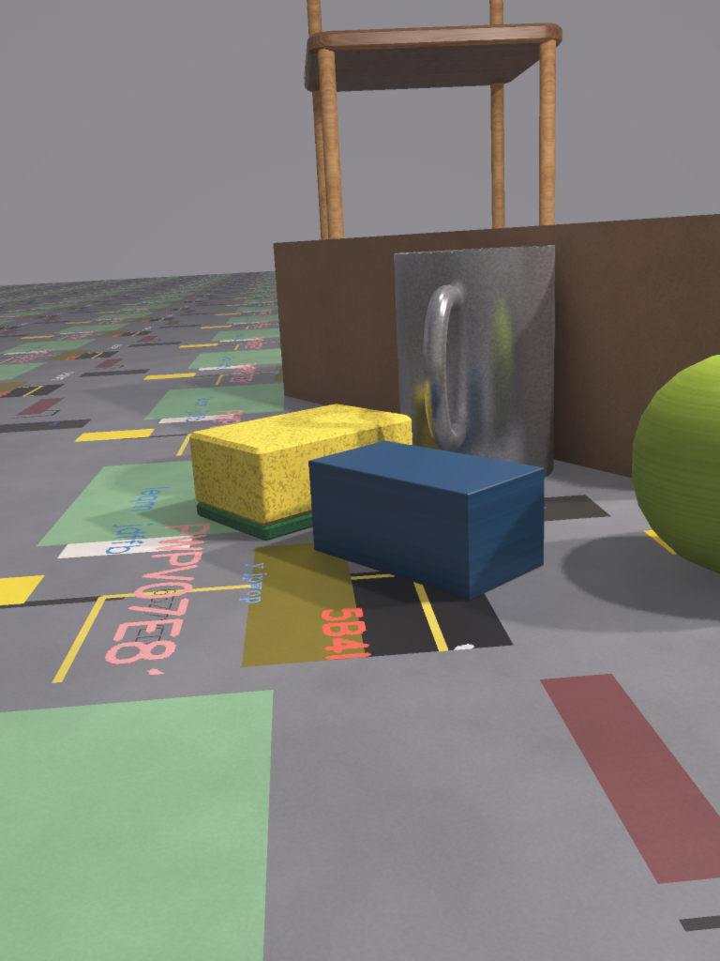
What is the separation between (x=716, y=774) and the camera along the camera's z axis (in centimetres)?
19.1

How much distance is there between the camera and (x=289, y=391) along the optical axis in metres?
0.705

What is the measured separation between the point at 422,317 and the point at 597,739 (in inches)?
9.67

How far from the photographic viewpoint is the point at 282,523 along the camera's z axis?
14.32 inches

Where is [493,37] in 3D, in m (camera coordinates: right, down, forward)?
(0.224, -0.743, 1.473)

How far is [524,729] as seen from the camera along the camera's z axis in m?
0.213

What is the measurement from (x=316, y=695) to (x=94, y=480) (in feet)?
0.919

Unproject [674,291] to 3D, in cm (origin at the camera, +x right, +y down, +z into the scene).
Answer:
(13.8, -8.3, 38.5)

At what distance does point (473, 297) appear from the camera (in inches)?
15.59

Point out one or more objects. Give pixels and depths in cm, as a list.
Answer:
- sponge [273,464]: 35.5 cm
- block [429,515]: 29.5 cm

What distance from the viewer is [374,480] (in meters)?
0.311

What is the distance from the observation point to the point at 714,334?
0.372 m

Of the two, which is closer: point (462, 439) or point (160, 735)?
point (160, 735)

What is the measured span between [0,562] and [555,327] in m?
0.285

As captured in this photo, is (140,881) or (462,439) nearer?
(140,881)

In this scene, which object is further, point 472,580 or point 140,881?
point 472,580

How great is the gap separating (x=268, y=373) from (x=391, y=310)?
11.72 inches

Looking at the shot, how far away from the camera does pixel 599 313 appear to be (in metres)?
0.422
